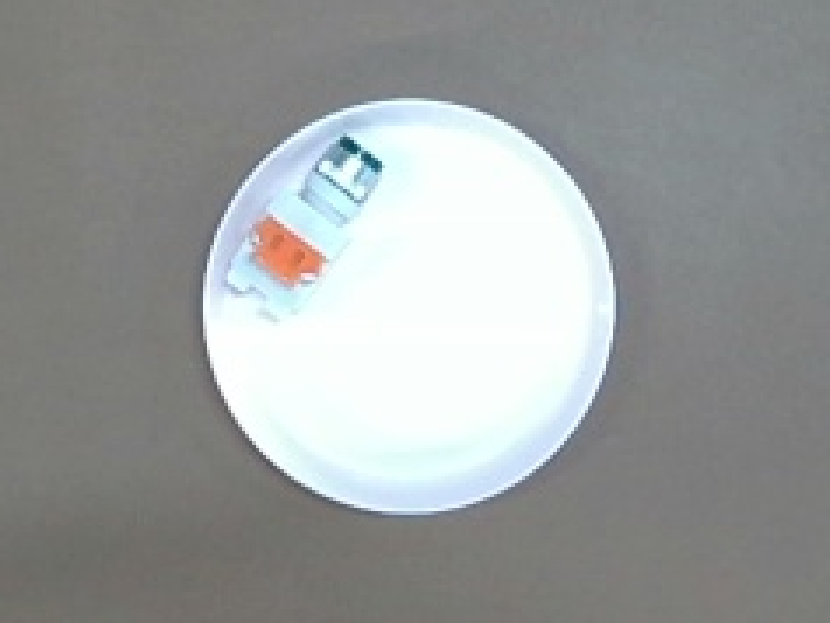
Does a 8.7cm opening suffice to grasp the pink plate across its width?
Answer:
no
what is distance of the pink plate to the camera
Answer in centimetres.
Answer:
62.6cm
